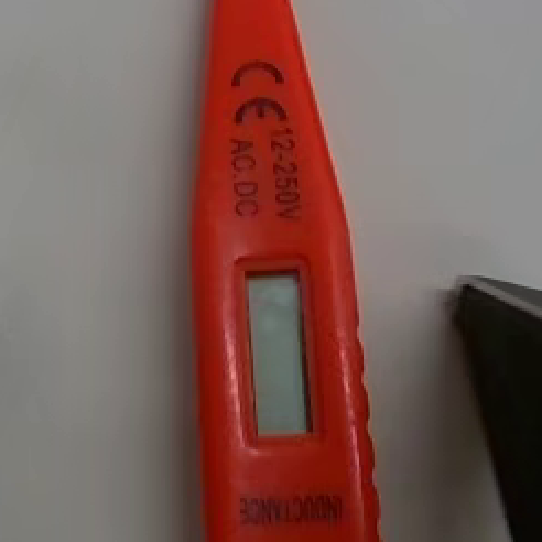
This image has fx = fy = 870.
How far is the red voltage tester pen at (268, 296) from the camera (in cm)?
9.4
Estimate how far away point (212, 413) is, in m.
0.092
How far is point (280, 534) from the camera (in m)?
0.087
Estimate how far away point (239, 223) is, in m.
0.097
